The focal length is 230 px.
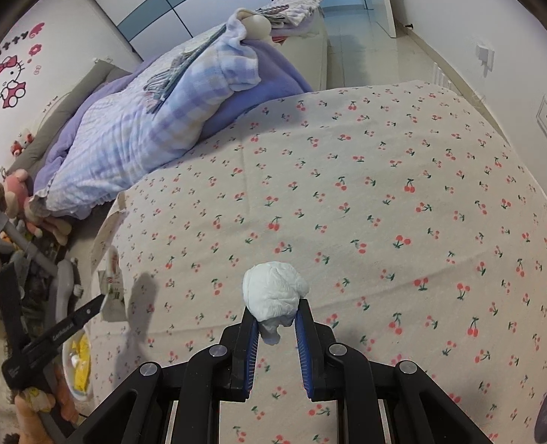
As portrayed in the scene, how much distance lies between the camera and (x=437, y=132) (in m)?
0.24

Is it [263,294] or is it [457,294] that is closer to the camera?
[263,294]

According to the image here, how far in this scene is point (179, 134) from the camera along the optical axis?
0.34 m

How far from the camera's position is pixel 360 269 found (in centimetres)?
19.2

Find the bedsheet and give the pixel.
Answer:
[388, 210]

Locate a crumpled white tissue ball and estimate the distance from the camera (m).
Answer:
[274, 292], 0.106 m

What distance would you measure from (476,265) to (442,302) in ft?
0.17

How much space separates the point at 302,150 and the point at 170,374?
0.28 m

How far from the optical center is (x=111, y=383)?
217 millimetres

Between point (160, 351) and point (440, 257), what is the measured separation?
1.039 feet

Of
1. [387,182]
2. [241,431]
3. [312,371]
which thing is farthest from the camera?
[387,182]

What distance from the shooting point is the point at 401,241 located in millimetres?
190

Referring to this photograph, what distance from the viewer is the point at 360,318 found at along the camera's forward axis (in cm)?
17.1

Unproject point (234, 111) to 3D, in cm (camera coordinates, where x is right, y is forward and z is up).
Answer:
(-6.5, 35.1, 18.6)

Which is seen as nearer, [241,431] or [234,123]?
[241,431]

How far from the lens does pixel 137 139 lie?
41.0cm

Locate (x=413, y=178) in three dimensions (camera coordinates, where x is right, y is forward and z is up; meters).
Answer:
(0.151, 0.216, 0.051)

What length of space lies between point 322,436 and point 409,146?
321 millimetres

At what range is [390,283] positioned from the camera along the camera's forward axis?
0.578 feet
